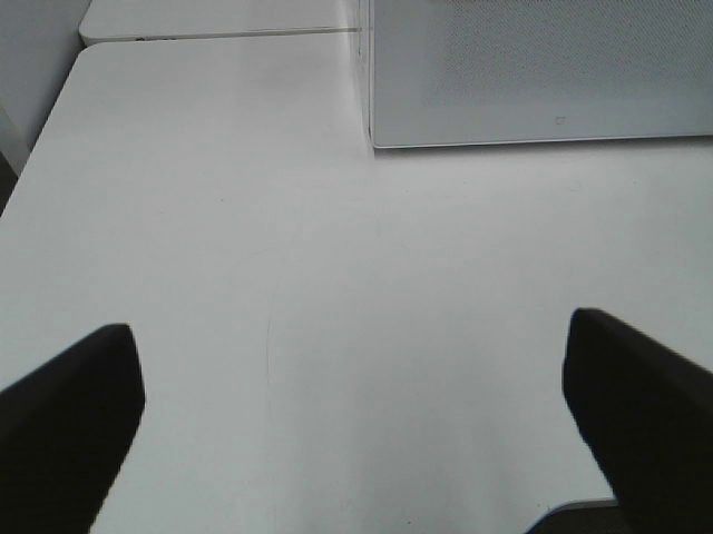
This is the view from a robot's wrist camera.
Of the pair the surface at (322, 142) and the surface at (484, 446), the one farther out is the surface at (322, 142).
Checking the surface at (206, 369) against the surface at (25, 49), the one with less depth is the surface at (206, 369).
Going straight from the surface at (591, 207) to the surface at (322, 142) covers 264 mm.
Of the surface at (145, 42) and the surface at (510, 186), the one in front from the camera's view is the surface at (510, 186).
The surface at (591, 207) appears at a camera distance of 498 mm.
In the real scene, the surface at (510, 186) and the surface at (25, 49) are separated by 517 mm, point to point.
